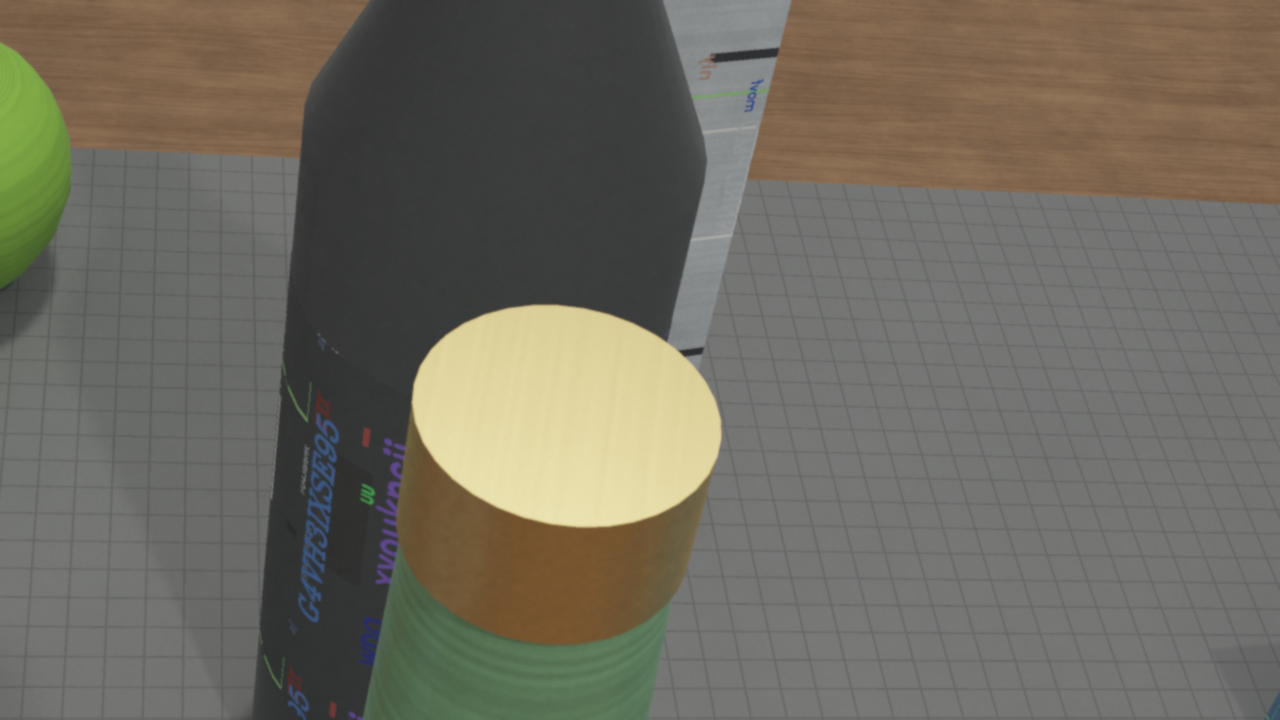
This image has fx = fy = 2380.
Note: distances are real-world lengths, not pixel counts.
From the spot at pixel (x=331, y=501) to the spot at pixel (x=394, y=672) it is 9.0 in.
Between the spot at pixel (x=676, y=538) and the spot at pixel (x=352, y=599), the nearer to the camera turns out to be the spot at pixel (x=676, y=538).
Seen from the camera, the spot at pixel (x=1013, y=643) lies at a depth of 24.7 in.
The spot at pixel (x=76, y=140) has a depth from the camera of 73.7 in.
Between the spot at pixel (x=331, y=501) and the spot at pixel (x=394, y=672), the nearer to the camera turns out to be the spot at pixel (x=394, y=672).
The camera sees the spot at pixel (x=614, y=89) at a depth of 16.3 in.
